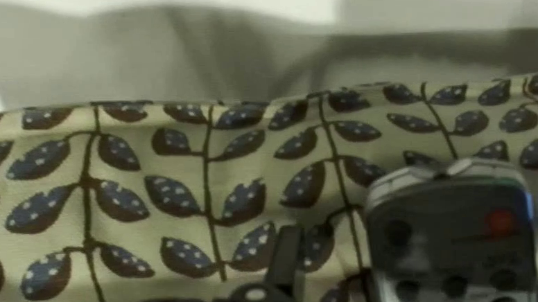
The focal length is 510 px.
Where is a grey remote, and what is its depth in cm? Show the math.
Pixel: (454, 255)
Edges: (370, 256), (536, 252)
Size in the image = sqrt((536 - 370)^2 + (256 - 252)^2) = 166 px
Real size ≈ 4.7 cm
Distance = focal length * real size / size in the image = 510 * 4.7 / 166 = 14.4 cm
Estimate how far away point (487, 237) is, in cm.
14.3
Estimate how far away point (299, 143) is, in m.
0.184
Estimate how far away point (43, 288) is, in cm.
16.2
